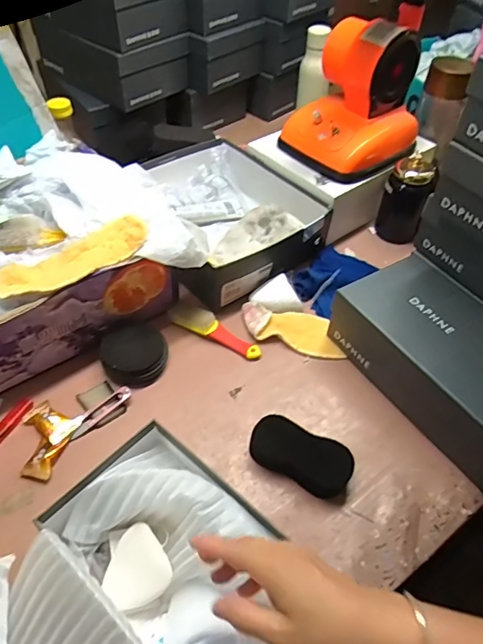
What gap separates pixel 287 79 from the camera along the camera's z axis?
106.6cm

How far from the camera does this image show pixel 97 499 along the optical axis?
0.490 m

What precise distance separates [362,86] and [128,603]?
79.7cm

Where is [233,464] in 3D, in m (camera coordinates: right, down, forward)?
(-0.010, 0.180, 0.609)

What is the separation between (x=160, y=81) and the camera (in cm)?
99.3

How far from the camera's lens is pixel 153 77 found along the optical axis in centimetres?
97.1

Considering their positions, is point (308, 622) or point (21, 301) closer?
point (308, 622)

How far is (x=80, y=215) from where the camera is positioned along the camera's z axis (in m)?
0.667

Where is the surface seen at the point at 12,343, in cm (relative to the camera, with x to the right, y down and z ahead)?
(-28.8, 2.8, 61.0)

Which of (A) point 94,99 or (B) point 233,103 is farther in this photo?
(B) point 233,103

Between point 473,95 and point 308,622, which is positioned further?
point 473,95

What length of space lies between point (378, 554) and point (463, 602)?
0.986 feet

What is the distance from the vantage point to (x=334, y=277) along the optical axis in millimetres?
785

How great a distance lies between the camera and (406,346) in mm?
616

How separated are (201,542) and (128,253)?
38.6 centimetres

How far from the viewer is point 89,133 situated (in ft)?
3.237

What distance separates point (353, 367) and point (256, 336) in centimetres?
14.9

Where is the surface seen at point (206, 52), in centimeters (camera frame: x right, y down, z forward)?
(-7.1, -54.5, 97.8)

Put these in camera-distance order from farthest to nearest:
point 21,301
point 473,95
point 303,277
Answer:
point 303,277, point 21,301, point 473,95

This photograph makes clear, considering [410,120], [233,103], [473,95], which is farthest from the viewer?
[233,103]

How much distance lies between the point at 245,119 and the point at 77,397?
0.838 meters

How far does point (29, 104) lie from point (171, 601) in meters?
0.715

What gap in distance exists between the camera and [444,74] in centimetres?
85.3
